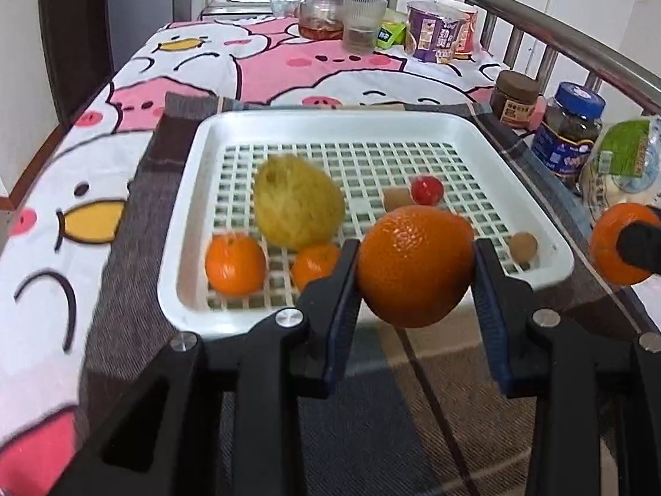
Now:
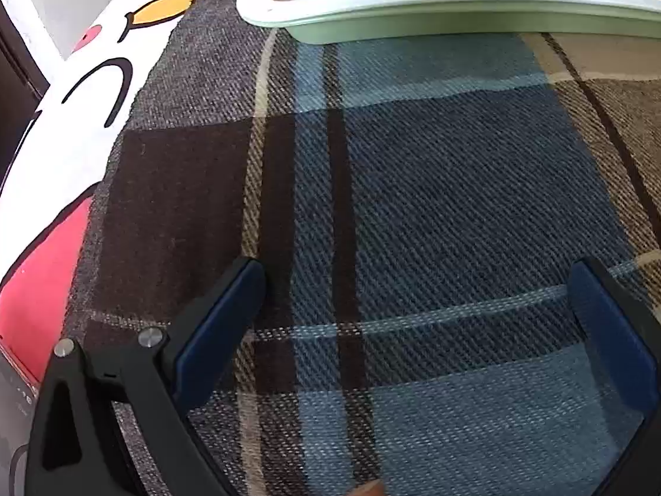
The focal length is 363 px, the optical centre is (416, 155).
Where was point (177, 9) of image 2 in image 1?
[102, 233]
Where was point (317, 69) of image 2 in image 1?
hidden
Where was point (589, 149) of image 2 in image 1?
[412, 419]
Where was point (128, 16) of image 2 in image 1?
[59, 216]
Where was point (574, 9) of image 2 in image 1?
hidden
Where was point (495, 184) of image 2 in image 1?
[343, 447]
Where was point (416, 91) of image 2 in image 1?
hidden
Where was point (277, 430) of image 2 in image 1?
out of view
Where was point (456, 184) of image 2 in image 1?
[319, 448]
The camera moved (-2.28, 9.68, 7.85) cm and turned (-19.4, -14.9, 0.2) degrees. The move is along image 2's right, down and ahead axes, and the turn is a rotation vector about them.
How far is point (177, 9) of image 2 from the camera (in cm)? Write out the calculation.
In image 1: (102, 233)
Lens distortion: too large to triangulate
Depth by eye ≈ 22.8 cm
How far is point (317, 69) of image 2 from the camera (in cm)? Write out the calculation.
In image 1: hidden, so can't triangulate
Depth by eye ≈ 16.9 cm
